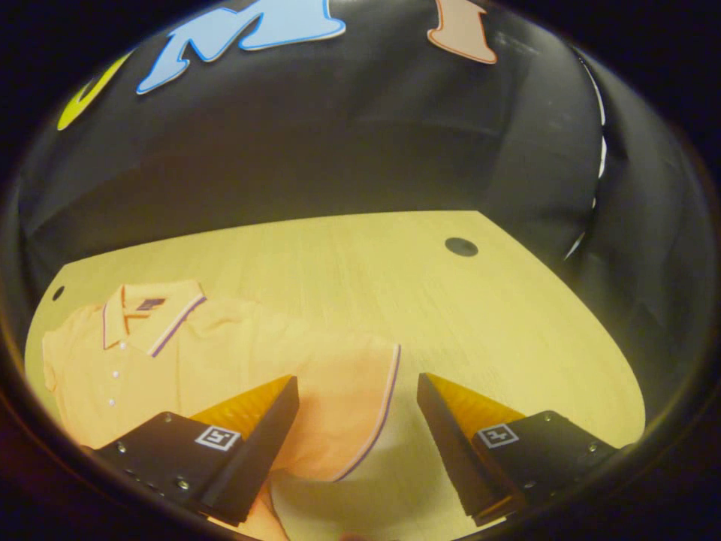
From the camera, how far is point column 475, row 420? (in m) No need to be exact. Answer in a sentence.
In camera coordinates, point column 475, row 420 has a depth of 0.08 m.

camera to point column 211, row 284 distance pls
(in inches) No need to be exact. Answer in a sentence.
Point column 211, row 284 sits 10 in from the camera.

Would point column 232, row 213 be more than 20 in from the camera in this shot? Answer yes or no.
no

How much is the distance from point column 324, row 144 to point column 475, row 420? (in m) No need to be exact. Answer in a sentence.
distance from point column 324, row 144 to point column 475, row 420 is roughly 0.39 m

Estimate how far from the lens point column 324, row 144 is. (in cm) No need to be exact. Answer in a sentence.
The estimated depth of point column 324, row 144 from the camera is 32 cm.

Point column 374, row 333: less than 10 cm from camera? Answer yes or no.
no

